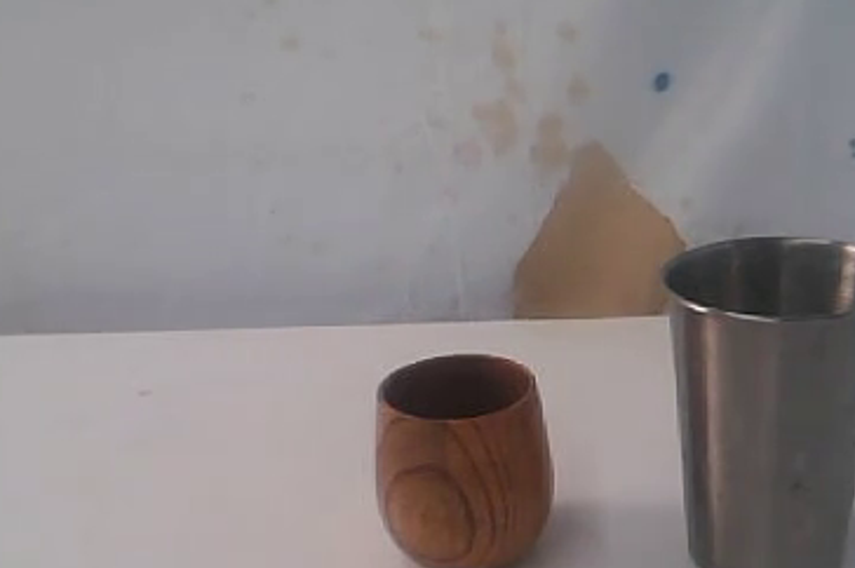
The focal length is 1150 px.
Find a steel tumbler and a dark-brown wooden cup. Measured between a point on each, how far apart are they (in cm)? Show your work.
Steel tumbler: pixel (783, 411), depth ≈ 40.8 cm
Dark-brown wooden cup: pixel (463, 463), depth ≈ 44.3 cm
Offset in the image plane ≈ 11.2 cm
Depth offset = 44.3 - 40.8 = 3.5 cm
Total distance = √(offset in the image plane² + depth offset²) = √(11.2² + 3.5²) = 11.7 cm
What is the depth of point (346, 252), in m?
0.789
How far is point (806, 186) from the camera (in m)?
0.737
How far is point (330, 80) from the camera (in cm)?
73.5
